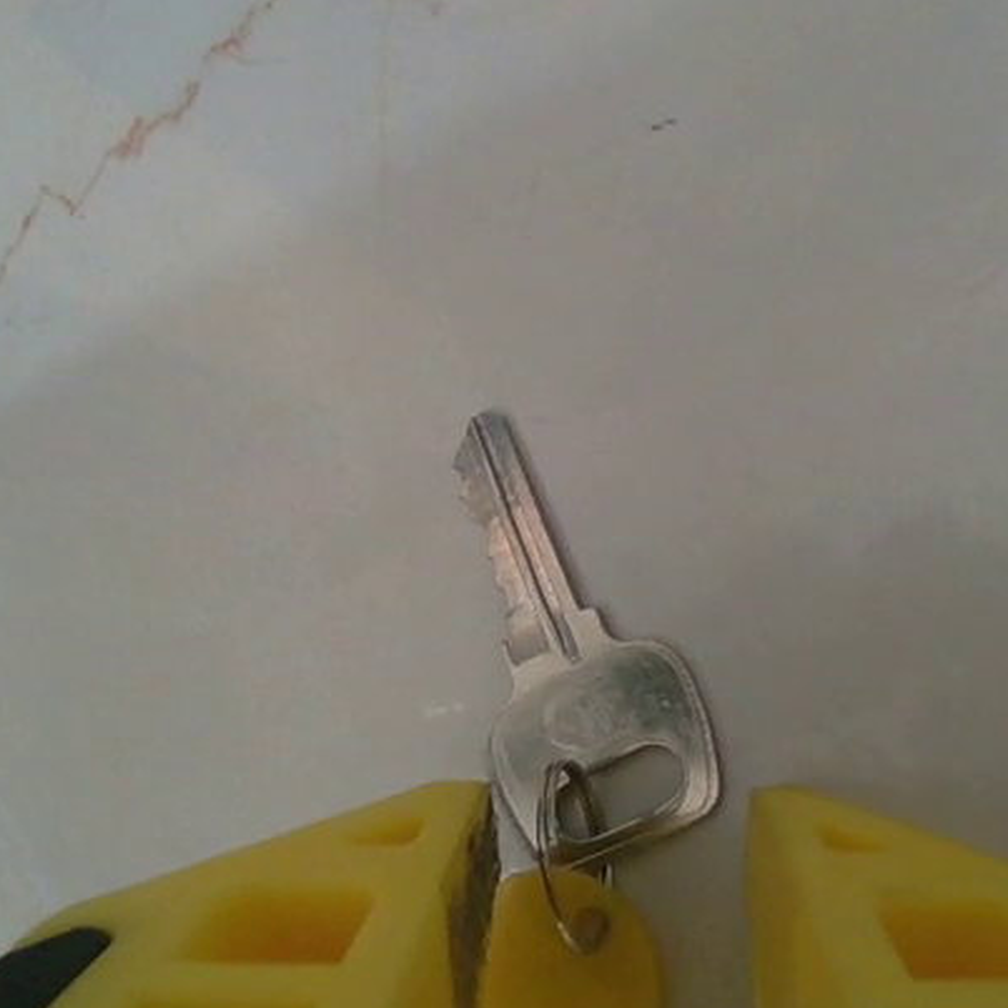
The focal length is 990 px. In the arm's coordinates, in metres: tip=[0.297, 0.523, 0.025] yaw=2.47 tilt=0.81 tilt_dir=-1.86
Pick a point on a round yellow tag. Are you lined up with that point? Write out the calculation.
Round yellow tag: at (565, 989)
Spot straight below the gripper: (649, 823)
Gap right in the image ≈ -0.008 m
Gap up in the image ≈ -0.015 m
Image right, in the arm's axes = (cos(yaw), sin(yaw)) = (cos(2.47), sin(2.47)) = (-0.783, 0.622)
Image up, in the arm's axes = (-sin(yaw), cos(yaw)) = (-0.622, -0.783)
Move = gap right × image right + gap up × image up = -0.008 × (-0.783, 0.622) + (-0.015) × (-0.622, -0.783) = (0.016, 0.007) m
New position = tip + move = (0.297, 0.523) + (0.016, 0.007) = (0.313, 0.530) m
Length of the move = √(0.016² + 0.007²) = 0.017 m
Lined up (within 0.02 m)? 0.017 < 0.02, so yes
